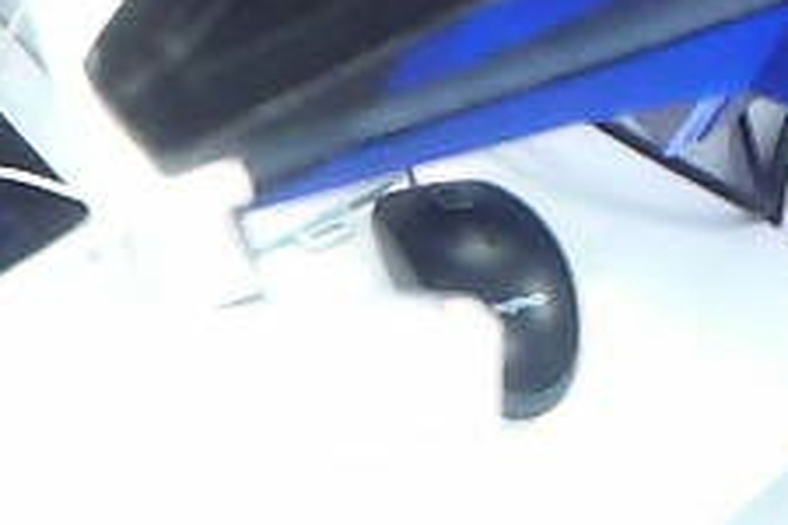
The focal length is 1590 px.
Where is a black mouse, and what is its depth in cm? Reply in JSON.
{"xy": [460, 239], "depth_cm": 57.3}
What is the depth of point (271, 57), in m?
0.10
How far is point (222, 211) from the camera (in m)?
0.11
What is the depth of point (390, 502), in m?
0.10
